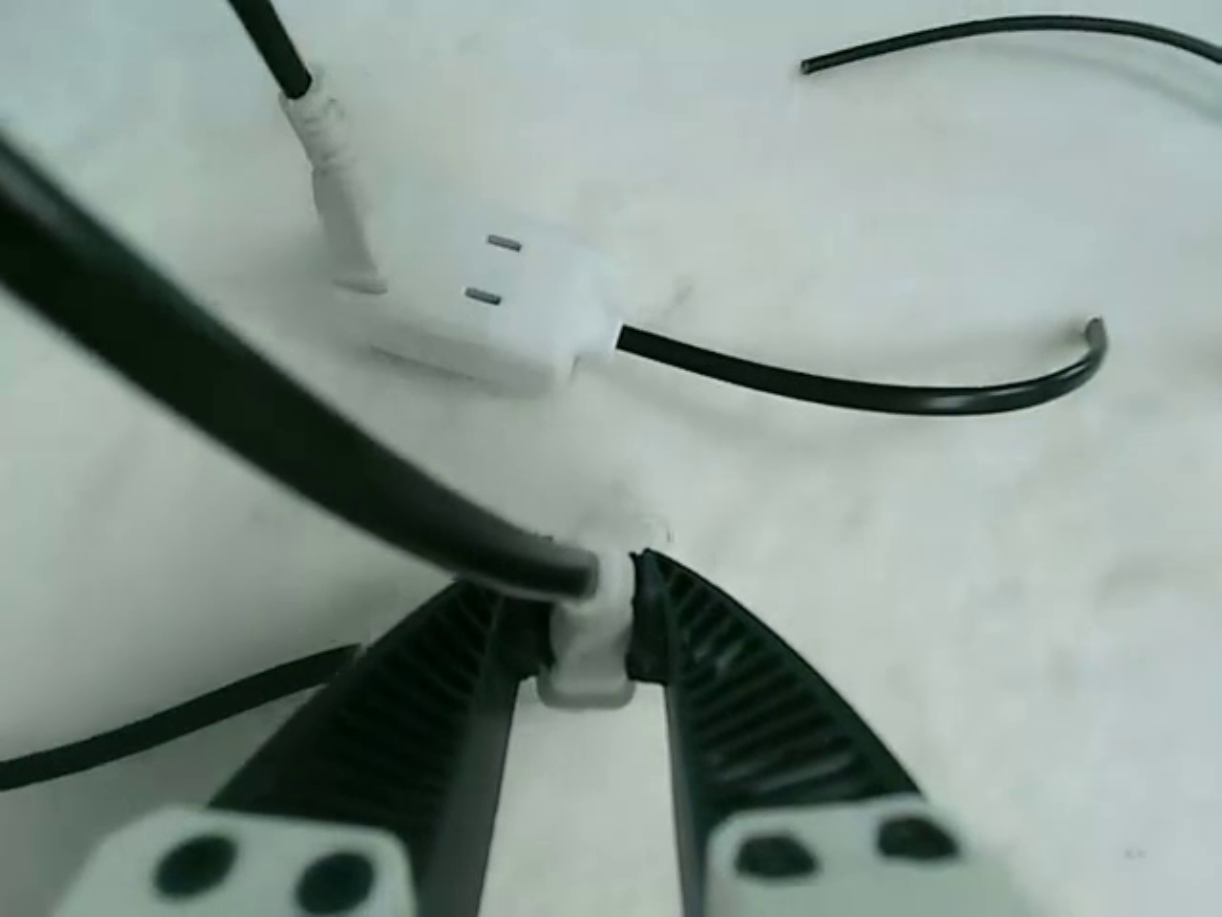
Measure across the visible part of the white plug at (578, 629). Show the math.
Physical span ≈ 1.1 cm
Edges: (550, 629), (631, 629)
Span in pixels = 631 - 550 = 81 px
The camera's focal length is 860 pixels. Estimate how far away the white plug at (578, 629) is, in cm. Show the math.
Depth = focal length × physical span / span in pixels = 860 × 1.1 / 81 = 11.7 cm
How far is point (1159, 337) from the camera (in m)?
0.19
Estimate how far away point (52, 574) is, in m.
0.15
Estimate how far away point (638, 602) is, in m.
0.12
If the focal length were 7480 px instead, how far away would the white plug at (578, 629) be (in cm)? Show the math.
Depth = focal length × physical span / span in pixels = 7480 × 1.1 / 81 = 101.6 cm
